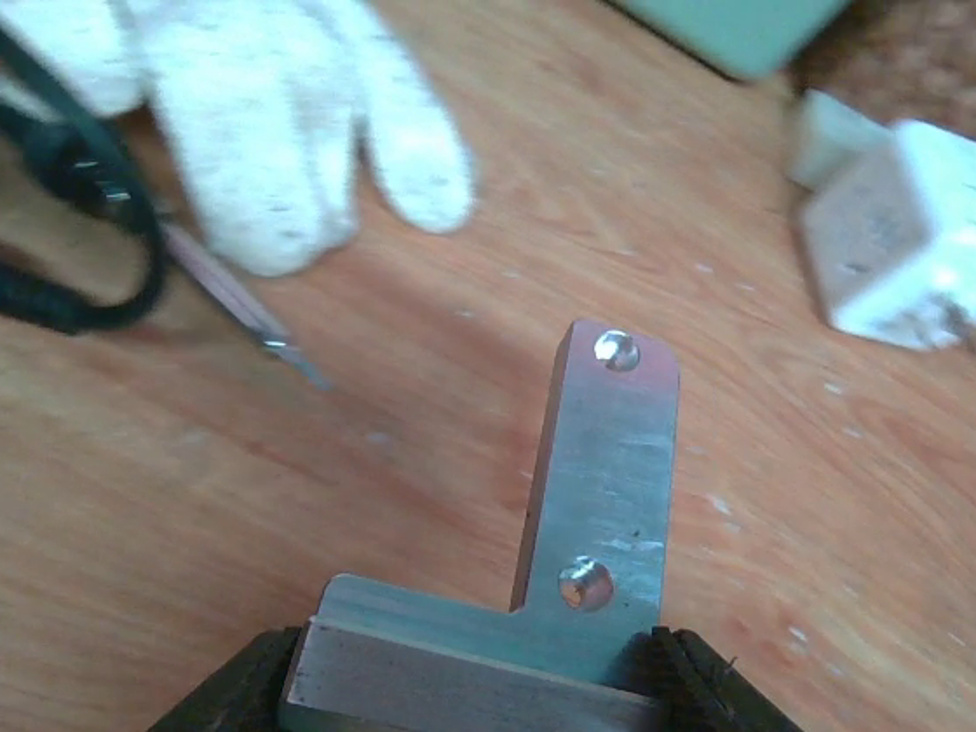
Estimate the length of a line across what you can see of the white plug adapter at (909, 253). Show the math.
True size ~ 8.2 cm
Edges: (909, 121), (909, 347)
Size in the image = 347 - 121 = 226 px
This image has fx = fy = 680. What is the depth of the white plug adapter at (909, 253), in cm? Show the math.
Depth = focal length * true size / size in the image = 680 * 8.2 / 226 = 24.7 cm
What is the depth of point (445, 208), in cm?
20.4
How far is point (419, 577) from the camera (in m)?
0.160
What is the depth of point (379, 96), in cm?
18.8
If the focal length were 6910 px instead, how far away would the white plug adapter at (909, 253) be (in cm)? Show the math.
Depth = focal length * true size / size in the image = 6910 * 8.2 / 226 = 250.7 cm
